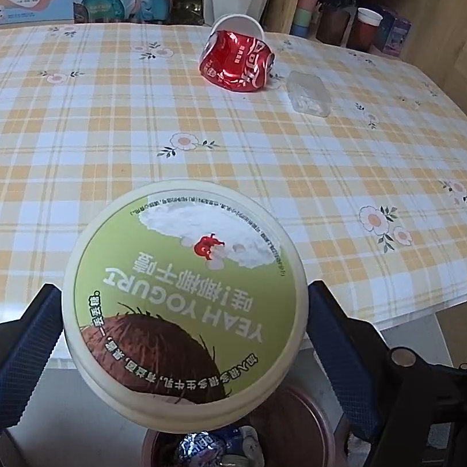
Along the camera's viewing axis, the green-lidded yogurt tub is 105 millimetres out.
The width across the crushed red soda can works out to 97 millimetres.
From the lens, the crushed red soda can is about 487 millimetres away.
